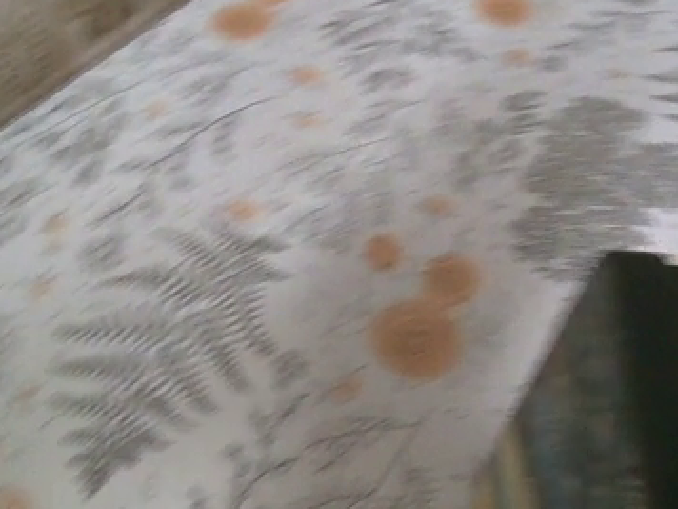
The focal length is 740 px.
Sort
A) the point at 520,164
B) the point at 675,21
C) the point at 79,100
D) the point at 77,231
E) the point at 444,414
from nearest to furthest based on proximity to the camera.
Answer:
the point at 444,414 → the point at 77,231 → the point at 520,164 → the point at 79,100 → the point at 675,21

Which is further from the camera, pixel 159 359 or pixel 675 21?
pixel 675 21

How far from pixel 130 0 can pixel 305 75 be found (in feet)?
0.439

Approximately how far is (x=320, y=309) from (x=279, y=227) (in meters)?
0.058

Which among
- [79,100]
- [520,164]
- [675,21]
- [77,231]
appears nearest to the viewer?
[77,231]

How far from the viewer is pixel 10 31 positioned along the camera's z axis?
0.456 metres

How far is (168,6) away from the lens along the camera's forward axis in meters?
0.531

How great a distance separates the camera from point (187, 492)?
316mm

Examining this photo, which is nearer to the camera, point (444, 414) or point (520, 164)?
point (444, 414)

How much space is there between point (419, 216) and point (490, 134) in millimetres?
81

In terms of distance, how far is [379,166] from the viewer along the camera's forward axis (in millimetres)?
436

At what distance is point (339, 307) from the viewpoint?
375 mm

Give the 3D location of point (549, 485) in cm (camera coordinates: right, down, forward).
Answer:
(5.9, 6.5, 20.0)

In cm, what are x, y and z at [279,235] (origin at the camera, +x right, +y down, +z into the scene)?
(-3.1, -0.9, 40.3)

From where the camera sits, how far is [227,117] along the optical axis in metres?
0.460

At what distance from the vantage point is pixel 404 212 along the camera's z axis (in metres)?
0.415

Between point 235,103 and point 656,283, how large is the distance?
0.344 metres

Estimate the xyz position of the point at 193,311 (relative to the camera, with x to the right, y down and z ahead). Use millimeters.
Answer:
(-71, 29, 373)

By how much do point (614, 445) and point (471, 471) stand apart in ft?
0.575

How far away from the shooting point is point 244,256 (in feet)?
1.296

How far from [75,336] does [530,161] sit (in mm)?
269

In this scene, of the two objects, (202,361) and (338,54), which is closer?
(202,361)

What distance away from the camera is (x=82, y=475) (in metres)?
0.321
